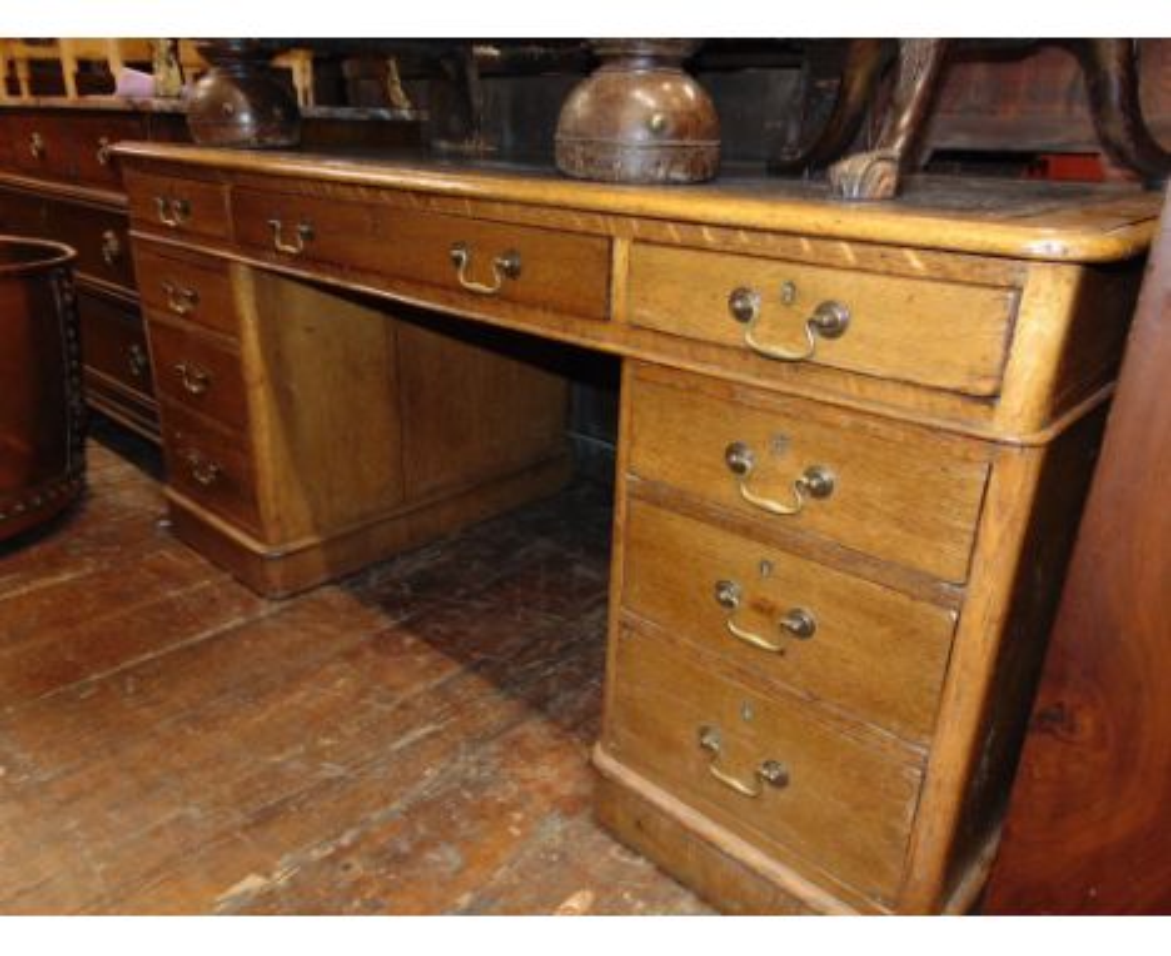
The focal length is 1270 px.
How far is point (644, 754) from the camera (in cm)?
185.7
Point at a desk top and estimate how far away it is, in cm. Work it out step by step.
Location: (756, 203)
Edge pixels: (118, 151), (1154, 226)
Apparent span = sqrt((1154 - 118)^2 + (226 - 151)^2) = 1039 px
Physical span: about 118.2 cm
Depth = focal length * physical span / apparent span = 1270 * 118.2 / 1039 = 144.5 cm
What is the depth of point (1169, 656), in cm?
137.7
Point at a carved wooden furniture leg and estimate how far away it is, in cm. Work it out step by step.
Location: (897, 128)
Edge pixels: (859, 198), (939, 41)
Apparent span = sqrt((939 - 859)^2 + (198 - 41)^2) = 176 px
Physical span: about 21.6 cm
Depth = focal length * physical span / apparent span = 1270 * 21.6 / 176 = 155.9 cm
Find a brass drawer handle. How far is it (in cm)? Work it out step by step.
Location: (814, 324)
Edge pixels: (731, 316), (844, 331)
Apparent span = sqrt((844 - 731)^2 + (331 - 316)^2) = 114 px
Physical span: about 12.7 cm
Depth = focal length * physical span / apparent span = 1270 * 12.7 / 114 = 141.5 cm
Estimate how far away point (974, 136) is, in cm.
212.4
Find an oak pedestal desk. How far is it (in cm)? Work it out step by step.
Location: (736, 459)
Edge pixels: (136, 233), (1052, 609)
Apparent span = sqrt((1052 - 136)^2 + (609 - 233)^2) = 990 px
Physical span: about 126.4 cm
Depth = focal length * physical span / apparent span = 1270 * 126.4 / 990 = 162.1 cm
